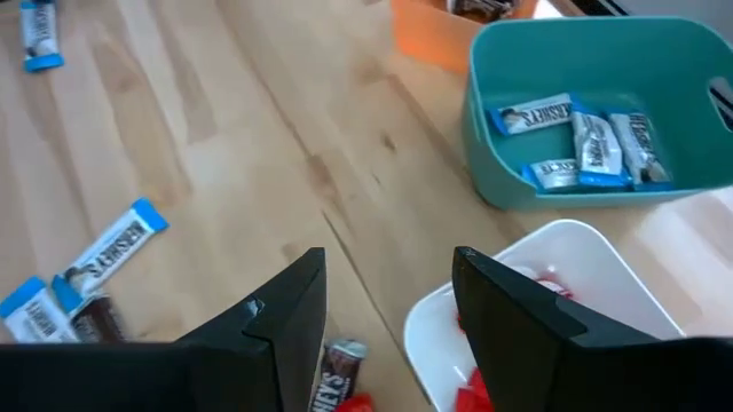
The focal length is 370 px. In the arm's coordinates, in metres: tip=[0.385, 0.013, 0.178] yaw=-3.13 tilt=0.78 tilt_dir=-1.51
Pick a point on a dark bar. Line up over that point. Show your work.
Dark bar: at (338, 373)
Going straight down, the gripper lands at: (390, 329)
Error right in the image ≈ -0.037 m
Error up in the image ≈ -0.031 m
Image right, in the arm's axes = (cos(yaw), sin(yaw)) = (cos(-3.13), sin(-3.13)) = (-1.000, -0.012)
Image up, in the arm's axes = (-sin(yaw), cos(yaw)) = (0.012, -1.000)
Move = error right * image right + error up * image up = -0.037 * (-1.000, -0.012) + (-0.031) * (0.012, -1.000) = (0.037, 0.031) m
New position = tip + move = (0.385, 0.013) + (0.037, 0.031) = (0.422, 0.044) m
Distance to move = sqrt(0.037^2 + 0.031^2) = 0.048 m
Lined up already (within 0.02 m)? 0.048 >= 0.02, so no
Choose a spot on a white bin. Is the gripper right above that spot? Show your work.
White bin: at (582, 259)
Going straight down, the gripper lands at: (390, 329)
Error right in the image ≈ 0.125 m
Error up in the image ≈ 0.039 m
Image right, in the arm's axes = (cos(yaw), sin(yaw)) = (cos(-3.13), sin(-3.13)) = (-1.000, -0.012)
Image up, in the arm's axes = (-sin(yaw), cos(yaw)) = (0.012, -1.000)
Move = error right * image right + error up * image up = 0.125 * (-1.000, -0.012) + 0.039 * (0.012, -1.000) = (-0.125, -0.041) m
New position = tip + move = (0.385, 0.013) + (-0.125, -0.041) = (0.260, -0.028) m
Distance to move = sqrt((-0.125)^2 + (-0.041)^2) = 0.132 m
Lined up (within 0.02 m)? 0.132 >= 0.02, so no
